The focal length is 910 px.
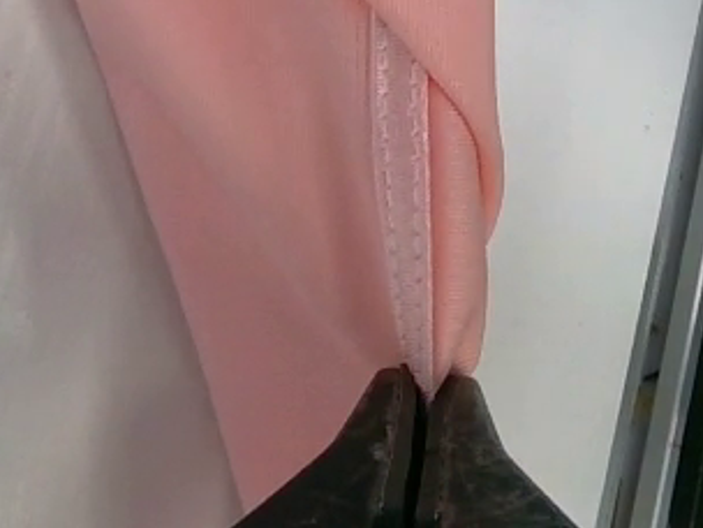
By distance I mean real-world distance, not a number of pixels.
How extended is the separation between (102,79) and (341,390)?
7.3cm

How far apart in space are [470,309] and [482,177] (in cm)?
2.0

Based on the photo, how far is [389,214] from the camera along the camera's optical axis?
135 millimetres

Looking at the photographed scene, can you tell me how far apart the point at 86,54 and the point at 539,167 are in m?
0.14

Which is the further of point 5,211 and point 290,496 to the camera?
point 5,211

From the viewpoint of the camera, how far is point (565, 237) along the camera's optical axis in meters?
0.28

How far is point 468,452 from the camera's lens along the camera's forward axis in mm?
101

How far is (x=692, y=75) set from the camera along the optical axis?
324mm

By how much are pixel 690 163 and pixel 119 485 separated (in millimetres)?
240

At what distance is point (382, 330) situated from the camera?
14.5cm

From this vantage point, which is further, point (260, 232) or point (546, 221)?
point (546, 221)

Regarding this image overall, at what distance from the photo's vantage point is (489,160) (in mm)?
133

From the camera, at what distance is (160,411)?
18.5 centimetres

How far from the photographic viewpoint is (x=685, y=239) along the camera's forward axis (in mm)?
330

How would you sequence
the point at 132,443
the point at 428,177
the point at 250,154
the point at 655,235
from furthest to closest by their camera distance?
1. the point at 655,235
2. the point at 132,443
3. the point at 250,154
4. the point at 428,177

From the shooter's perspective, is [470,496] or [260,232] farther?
[260,232]

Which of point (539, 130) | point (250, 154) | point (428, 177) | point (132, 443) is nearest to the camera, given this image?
point (428, 177)

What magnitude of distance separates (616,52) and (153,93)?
0.581ft

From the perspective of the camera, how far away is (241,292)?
0.17m

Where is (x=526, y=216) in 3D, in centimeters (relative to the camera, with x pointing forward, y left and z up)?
(26.0, -5.1, 1.4)

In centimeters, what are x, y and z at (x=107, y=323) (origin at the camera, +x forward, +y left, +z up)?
(17.7, 4.5, -1.1)

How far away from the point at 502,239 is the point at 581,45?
0.231 ft

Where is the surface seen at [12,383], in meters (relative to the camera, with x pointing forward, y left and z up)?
(0.166, 0.059, -0.021)
